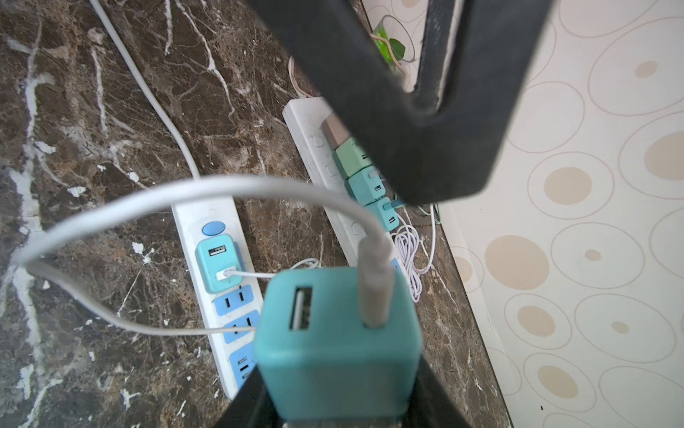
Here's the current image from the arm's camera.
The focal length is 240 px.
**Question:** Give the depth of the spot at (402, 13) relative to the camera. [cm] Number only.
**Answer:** 52.0

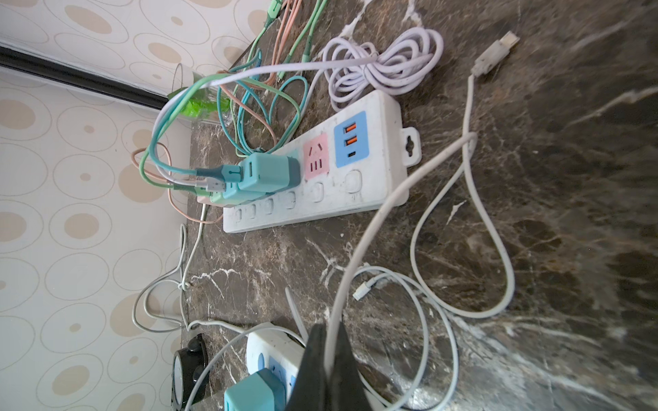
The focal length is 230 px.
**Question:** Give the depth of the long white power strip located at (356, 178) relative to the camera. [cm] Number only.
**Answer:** 17.2

